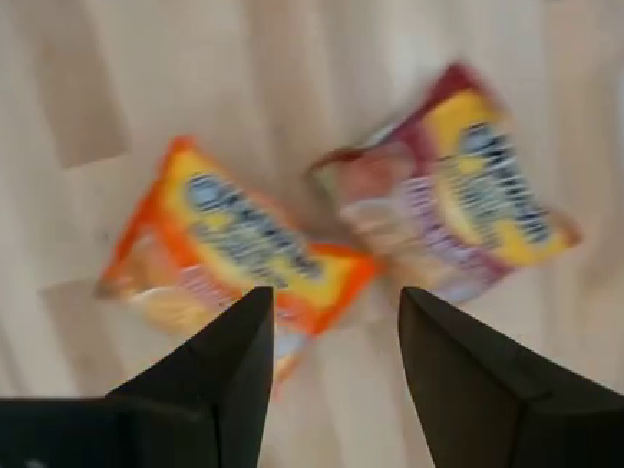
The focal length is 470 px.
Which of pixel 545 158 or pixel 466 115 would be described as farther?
pixel 545 158

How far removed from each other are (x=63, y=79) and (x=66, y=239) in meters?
0.10

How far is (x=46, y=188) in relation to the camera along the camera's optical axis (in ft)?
0.94

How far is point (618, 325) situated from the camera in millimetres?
318

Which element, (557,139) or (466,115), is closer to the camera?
(466,115)

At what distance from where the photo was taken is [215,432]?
0.186ft

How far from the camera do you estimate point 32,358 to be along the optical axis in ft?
1.01

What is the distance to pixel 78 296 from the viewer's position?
11.86 inches

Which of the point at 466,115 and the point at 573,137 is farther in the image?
the point at 573,137

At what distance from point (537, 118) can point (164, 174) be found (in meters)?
0.23

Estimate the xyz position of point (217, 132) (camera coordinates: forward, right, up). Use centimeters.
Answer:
(28.2, -5.9, 6.3)

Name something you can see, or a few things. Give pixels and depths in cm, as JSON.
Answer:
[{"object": "orange packet", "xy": [224, 254], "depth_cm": 26.1}, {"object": "maroon packet", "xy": [461, 210], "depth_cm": 25.6}]

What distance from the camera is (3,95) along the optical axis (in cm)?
27.2

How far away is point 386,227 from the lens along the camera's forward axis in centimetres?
26.1

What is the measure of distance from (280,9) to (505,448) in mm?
265

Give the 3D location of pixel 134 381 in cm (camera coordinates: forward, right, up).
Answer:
(6.2, -2.4, -2.0)

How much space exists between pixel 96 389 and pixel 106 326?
48 millimetres

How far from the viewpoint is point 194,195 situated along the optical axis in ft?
0.85
